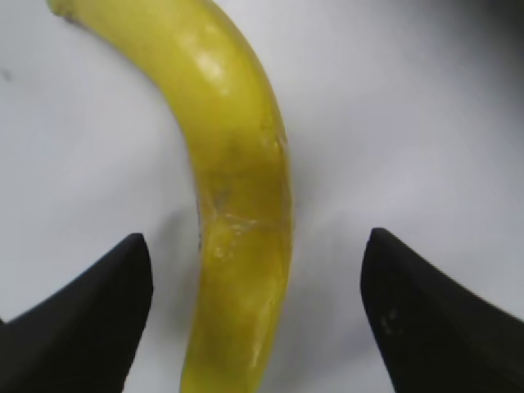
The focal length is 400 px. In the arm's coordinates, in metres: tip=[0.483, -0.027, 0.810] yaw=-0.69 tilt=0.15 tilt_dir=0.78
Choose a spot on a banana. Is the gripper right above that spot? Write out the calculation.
Banana: at (238, 188)
Spot straight below the gripper: (259, 253)
Gap right in the image ≈ -0.007 m
Gap up in the image ≈ 0.021 m
Image right, in the arm's axes = (cos(yaw), sin(yaw)) = (cos(-0.69), sin(-0.69)) = (0.771, -0.637)
Image up, in the arm's axes = (-sin(yaw), cos(yaw)) = (0.637, 0.771)
Move = gap right × image right + gap up × image up = -0.007 × (0.771, -0.637) + 0.021 × (0.637, 0.771) = (0.008, 0.021) m
New position = tip + move = (0.483, -0.027) + (0.008, 0.021) = (0.491, -0.006) m
Length of the move = √(0.008² + 0.021²) = 0.022 m
Lined up (within 0.02 m)? 0.022 ≥ 0.02, so no
